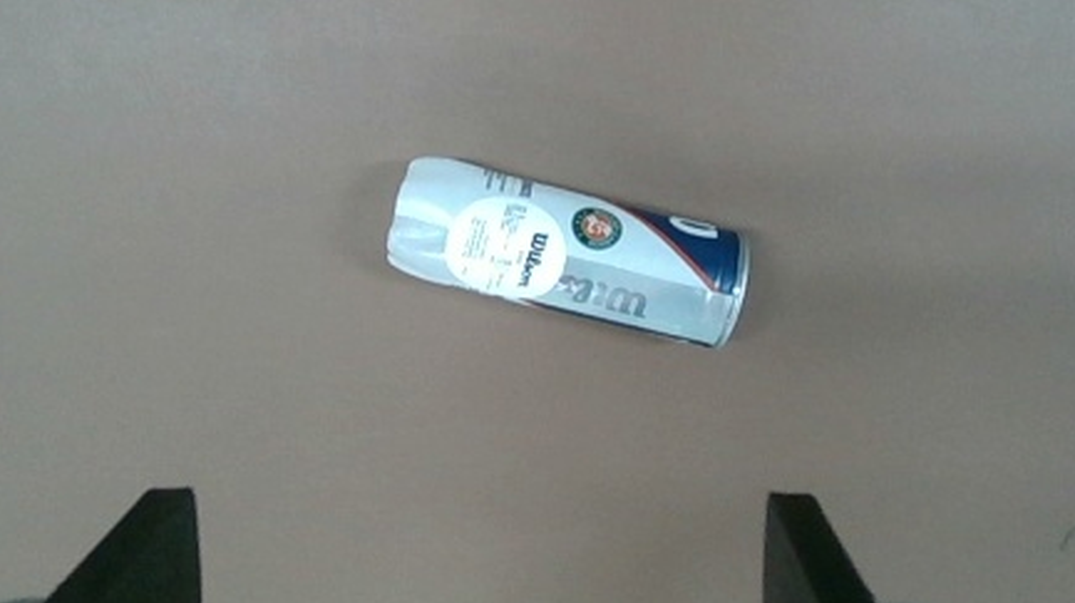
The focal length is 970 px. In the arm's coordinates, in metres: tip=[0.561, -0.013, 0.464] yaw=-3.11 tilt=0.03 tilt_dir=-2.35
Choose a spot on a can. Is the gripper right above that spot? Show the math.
Can: at (492, 232)
Spot straight below the gripper: (510, 247)
Error right in the picture ≈ -0.010 m
Error up in the picture ≈ 0.010 m
Picture right, in the arm's axes = (cos(yaw), sin(yaw)) = (cos(-3.11), sin(-3.11)) = (-1.000, -0.032)
Picture up, in the arm's axes = (-sin(yaw), cos(yaw)) = (0.032, -1.000)
Move = error right × picture right + error up × picture up = -0.010 × (-1.000, -0.032) + 0.010 × (0.032, -1.000) = (0.010, -0.010) m
New position = tip + move = (0.561, -0.013) + (0.010, -0.010) = (0.571, -0.023) m
Length of the move = √(0.010² + (-0.010)²) = 0.014 m
Lined up (within 0.02 m)? 0.014 < 0.02, so yes
